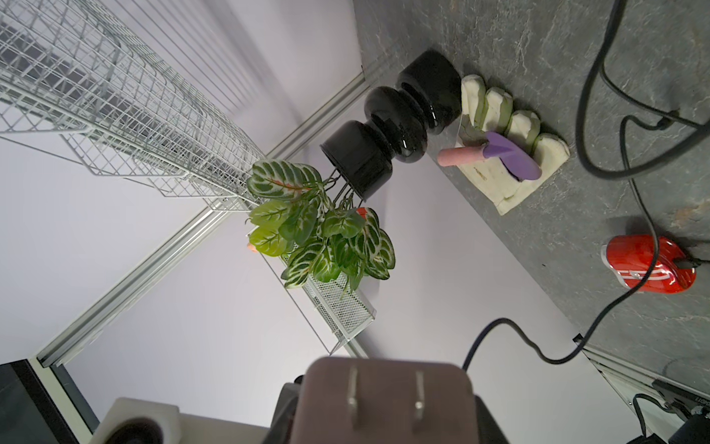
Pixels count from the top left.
Query: From this vantage point, how far off is the point at (594, 249)?
1. 63.2 cm
2. 39.3 cm
3. 101.5 cm
Result: 2
Query: please estimate depth for the point at (192, 202)
1. 75.0 cm
2. 43.7 cm
3. 25.5 cm
Result: 1
Query: The point at (510, 366) is it farther from camera than the point at (249, 276)?
1. Yes
2. No
Result: 2
Query: what depth is the point at (208, 391) at
1. 130.8 cm
2. 78.9 cm
Result: 2
Query: How far apart, point to point, are the point at (295, 294) and the point at (594, 249)?
1. 211.9 cm
2. 111.7 cm
3. 58.9 cm
4. 31.0 cm
Result: 3
Query: The point at (650, 390) and the point at (295, 294): how much farther off is the second one?
1. 17.9 cm
2. 26.3 cm
Result: 2
Query: Between the point at (650, 390) and the point at (208, 391), how far is it?
1. 167.9 cm
2. 86.4 cm
3. 44.5 cm
Result: 2
Query: Work out how far the point at (510, 366) is from the point at (249, 276).
1. 31.1 cm
2. 60.8 cm
3. 119.1 cm
Result: 2
